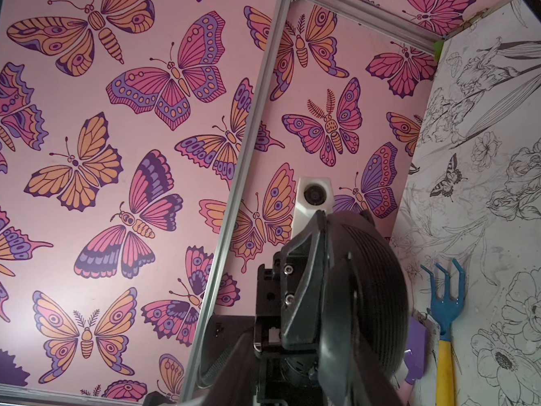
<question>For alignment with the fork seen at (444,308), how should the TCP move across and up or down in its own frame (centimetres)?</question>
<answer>right 23.5 centimetres; down 27.3 centimetres</answer>
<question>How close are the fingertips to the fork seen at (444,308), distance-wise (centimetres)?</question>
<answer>44.7 centimetres</answer>
